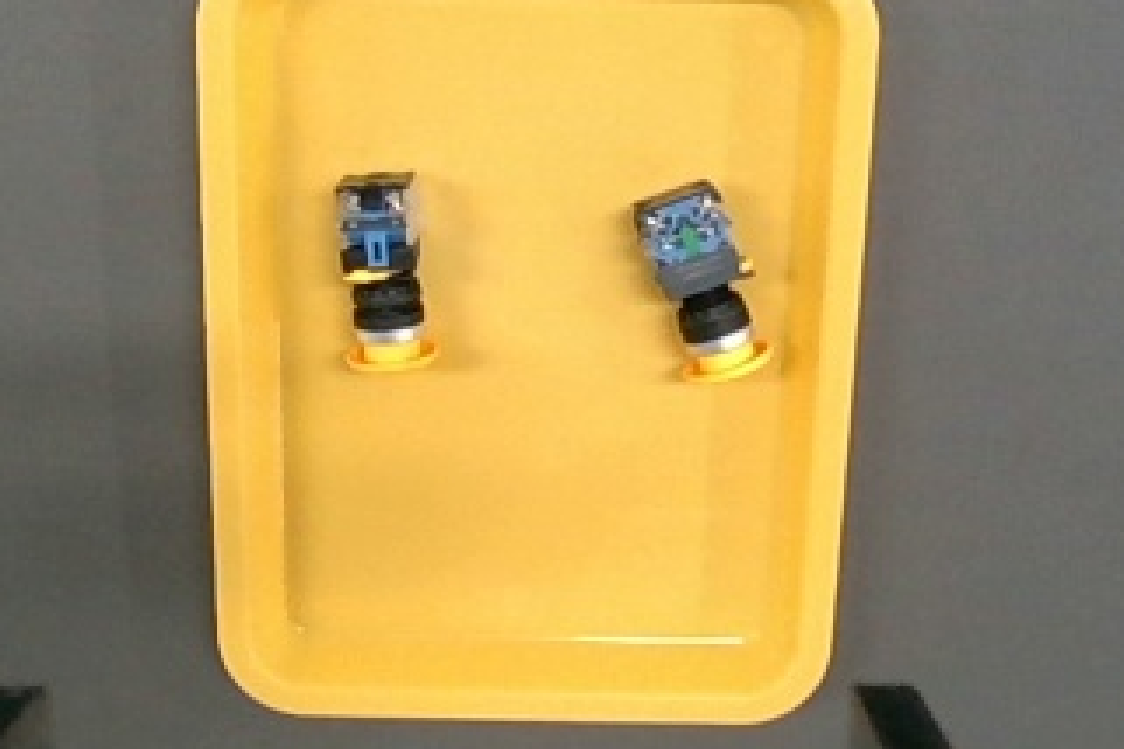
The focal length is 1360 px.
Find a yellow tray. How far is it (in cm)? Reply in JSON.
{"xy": [540, 638], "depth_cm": 61.1}
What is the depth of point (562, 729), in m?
0.622
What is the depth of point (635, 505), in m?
0.595
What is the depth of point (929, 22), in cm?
54.6
